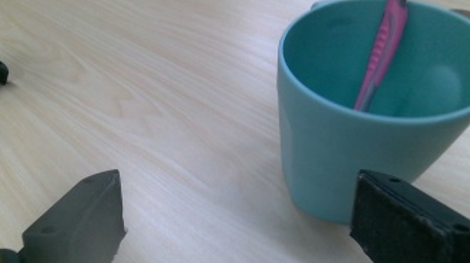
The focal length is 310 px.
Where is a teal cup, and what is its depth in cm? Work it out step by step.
Position in the image: (446, 74)
Opposite edges: (294, 21), (433, 160)
Apparent span = √((433 - 294)² + (160 - 21)²) = 197 px
Physical span ≈ 8.9 cm
Depth = focal length × physical span / apparent span = 310 × 8.9 / 197 = 14.0 cm
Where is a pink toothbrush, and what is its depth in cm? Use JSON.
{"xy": [389, 33], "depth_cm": 15.1}
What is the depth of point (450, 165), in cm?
20.9
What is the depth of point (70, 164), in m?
0.250
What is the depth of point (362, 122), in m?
0.113
